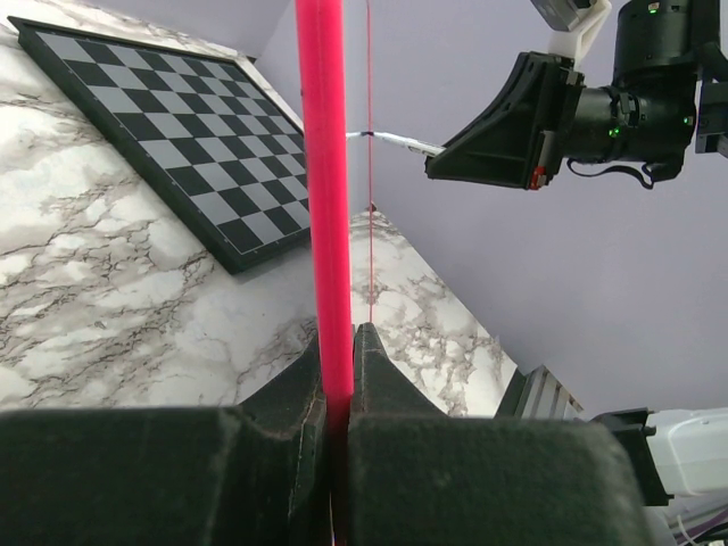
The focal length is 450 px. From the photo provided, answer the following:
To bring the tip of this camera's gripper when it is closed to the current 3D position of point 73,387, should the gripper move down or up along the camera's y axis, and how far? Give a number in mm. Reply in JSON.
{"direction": "down", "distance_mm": 44}

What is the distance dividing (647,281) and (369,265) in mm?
396

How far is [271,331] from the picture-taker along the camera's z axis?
38.5 centimetres

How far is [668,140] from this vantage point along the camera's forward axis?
1.138 feet

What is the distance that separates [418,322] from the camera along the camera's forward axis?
0.56 metres

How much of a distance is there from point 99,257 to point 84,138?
0.14 m

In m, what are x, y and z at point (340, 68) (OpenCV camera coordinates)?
(-0.004, -0.029, 0.060)

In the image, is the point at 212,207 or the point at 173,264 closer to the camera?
the point at 173,264

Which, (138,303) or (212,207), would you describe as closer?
(138,303)

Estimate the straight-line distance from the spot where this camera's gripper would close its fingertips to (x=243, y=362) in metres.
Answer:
0.22

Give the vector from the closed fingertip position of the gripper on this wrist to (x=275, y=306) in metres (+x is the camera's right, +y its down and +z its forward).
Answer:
(-0.078, 0.007, 0.261)

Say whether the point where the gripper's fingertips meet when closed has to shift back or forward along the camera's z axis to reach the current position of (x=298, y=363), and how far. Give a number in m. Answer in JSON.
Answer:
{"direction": "back", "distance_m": 0.044}

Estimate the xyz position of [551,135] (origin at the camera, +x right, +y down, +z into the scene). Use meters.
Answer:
(0.143, -0.111, 0.344)

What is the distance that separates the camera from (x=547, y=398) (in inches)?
26.13

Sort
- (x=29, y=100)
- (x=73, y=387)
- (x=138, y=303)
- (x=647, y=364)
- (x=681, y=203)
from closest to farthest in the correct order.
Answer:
1. (x=73, y=387)
2. (x=138, y=303)
3. (x=29, y=100)
4. (x=681, y=203)
5. (x=647, y=364)

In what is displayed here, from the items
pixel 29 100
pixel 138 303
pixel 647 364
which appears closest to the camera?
pixel 138 303

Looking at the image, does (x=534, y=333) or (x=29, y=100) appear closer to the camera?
(x=29, y=100)

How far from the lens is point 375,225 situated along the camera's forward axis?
2.194ft

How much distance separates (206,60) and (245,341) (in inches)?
17.53

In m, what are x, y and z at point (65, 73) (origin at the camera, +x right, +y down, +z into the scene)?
(-0.272, -0.185, 0.397)

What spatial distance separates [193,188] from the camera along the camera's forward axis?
40.9cm

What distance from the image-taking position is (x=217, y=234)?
39.0 centimetres

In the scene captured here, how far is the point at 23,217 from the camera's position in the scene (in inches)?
11.89

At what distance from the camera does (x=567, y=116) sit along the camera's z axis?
333mm

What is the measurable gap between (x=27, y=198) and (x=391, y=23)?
589mm

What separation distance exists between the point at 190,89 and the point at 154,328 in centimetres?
33.9

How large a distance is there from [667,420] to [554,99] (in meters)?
0.28
